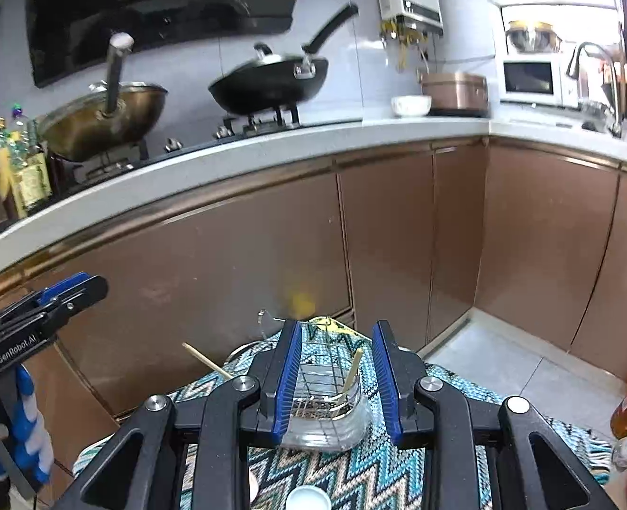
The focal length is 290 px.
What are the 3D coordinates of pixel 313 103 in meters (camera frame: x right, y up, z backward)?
(-0.007, 0.583, -1.025)

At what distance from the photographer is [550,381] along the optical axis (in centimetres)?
70.3

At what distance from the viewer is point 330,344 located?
484 mm

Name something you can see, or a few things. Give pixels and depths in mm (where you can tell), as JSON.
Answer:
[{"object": "zigzag-patterned mat", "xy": [377, 475], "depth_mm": 266}, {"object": "black wok", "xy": [268, 82], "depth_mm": 567}, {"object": "white spoon", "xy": [303, 506]}, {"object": "wire utensil basket", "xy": [317, 385]}]

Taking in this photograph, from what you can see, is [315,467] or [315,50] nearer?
[315,467]

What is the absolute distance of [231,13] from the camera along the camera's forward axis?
0.666m

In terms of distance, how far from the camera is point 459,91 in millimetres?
999

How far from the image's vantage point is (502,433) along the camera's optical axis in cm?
5.5

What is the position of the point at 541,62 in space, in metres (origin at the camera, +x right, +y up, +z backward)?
(0.970, 0.847, -0.761)

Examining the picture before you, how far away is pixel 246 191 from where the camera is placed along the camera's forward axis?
431 mm

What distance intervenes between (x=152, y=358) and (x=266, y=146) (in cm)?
39.5

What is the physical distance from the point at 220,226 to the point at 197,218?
0.038 metres

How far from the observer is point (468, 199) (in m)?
0.785

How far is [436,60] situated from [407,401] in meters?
1.710

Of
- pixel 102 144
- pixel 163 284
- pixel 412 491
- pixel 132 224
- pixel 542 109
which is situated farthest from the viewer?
pixel 542 109

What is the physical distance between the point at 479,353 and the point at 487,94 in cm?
113.7

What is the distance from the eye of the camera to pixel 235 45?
79.2 cm
